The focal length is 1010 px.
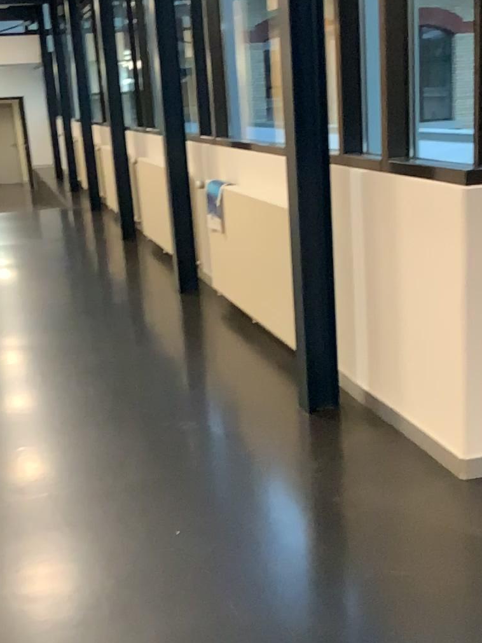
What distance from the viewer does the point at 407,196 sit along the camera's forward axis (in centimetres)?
381

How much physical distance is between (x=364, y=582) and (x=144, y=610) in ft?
2.12

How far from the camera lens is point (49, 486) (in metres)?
3.86

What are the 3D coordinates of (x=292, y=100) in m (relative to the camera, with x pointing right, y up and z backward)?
(0.22, 0.93, -4.35)

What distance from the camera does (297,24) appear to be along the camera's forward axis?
4.26 meters

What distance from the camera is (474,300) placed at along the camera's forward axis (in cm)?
350

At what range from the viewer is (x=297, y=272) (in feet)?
14.7

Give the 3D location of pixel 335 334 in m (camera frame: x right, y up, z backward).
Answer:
(0.43, -0.06, -4.59)

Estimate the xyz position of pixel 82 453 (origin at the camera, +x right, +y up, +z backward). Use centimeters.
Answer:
(-65, -55, -419)

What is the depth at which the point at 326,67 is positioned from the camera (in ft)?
13.9

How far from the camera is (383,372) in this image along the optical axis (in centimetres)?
429

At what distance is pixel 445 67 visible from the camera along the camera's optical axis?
14.9ft

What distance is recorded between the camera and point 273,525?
3397 mm
